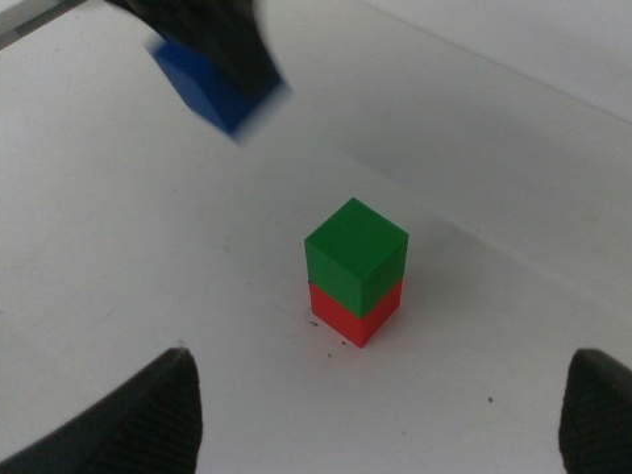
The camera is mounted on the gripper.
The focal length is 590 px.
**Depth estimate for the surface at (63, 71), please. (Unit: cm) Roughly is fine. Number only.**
66

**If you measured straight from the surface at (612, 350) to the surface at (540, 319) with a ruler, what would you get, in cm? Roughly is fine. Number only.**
6

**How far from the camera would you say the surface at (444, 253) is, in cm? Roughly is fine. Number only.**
51

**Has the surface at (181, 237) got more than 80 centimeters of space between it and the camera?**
nope

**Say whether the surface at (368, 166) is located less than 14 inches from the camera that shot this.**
nope

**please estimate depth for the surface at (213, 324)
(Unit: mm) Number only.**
471

